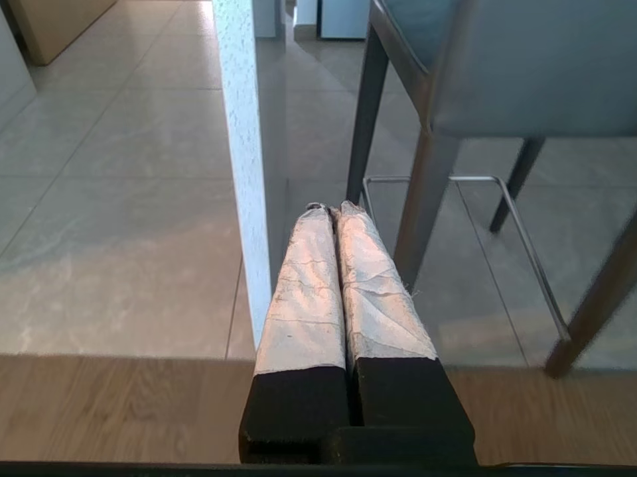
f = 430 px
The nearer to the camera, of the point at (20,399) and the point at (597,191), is the point at (20,399).
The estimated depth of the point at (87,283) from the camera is 98 cm.
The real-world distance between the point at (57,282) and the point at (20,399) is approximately 29 cm.
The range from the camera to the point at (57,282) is 98 cm.
